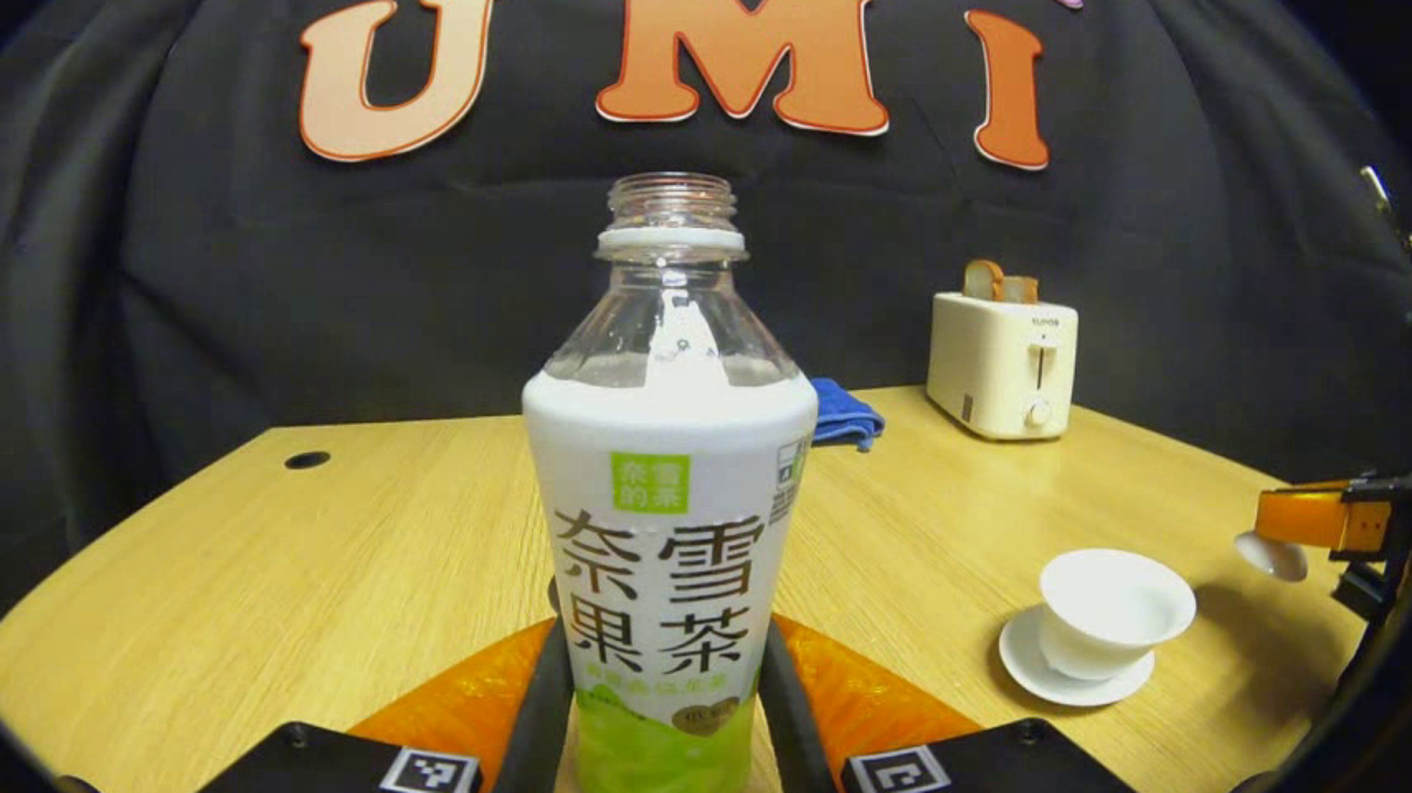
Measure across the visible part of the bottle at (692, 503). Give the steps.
Actual size ≈ 5.1 cm
Edge pixels: (538, 474), (788, 522)
Size in the image = √((788 − 538)² + (522 − 474)²) = 255 px
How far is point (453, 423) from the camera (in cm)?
63.9
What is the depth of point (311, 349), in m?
0.576
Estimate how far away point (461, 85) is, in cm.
49.9
